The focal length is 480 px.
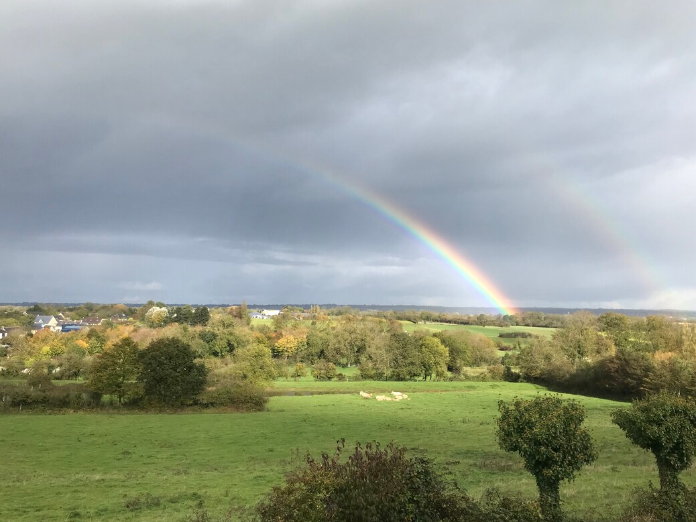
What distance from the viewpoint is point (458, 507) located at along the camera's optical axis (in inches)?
356

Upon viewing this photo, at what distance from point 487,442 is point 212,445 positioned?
23.7 metres

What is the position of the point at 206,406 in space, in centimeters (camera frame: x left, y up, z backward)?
(1919, -1993, -6551)

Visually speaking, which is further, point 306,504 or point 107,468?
point 107,468

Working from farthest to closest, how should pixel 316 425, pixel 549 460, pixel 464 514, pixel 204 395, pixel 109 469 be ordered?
pixel 204 395
pixel 316 425
pixel 109 469
pixel 549 460
pixel 464 514

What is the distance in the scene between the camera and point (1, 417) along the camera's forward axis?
55.2m

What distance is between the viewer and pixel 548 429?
526 inches

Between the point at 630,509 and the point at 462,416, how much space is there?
46.9 metres

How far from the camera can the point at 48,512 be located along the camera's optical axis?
839 inches

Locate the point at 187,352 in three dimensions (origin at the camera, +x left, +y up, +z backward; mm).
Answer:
(22112, -12778, -66485)

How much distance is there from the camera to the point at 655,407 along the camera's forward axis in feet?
50.5

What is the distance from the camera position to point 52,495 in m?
24.5

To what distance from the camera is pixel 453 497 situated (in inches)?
358

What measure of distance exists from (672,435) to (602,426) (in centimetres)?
3828

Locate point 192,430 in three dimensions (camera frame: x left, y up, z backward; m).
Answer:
(16.07, -17.60, -49.65)

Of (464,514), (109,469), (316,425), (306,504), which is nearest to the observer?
(306,504)

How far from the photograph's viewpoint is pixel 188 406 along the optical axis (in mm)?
64752

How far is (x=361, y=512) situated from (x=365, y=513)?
6 centimetres

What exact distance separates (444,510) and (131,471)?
1136 inches

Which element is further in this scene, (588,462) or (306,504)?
(588,462)

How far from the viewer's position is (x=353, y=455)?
8.84 metres

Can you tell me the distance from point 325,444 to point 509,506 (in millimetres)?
32215

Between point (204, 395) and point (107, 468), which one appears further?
point (204, 395)
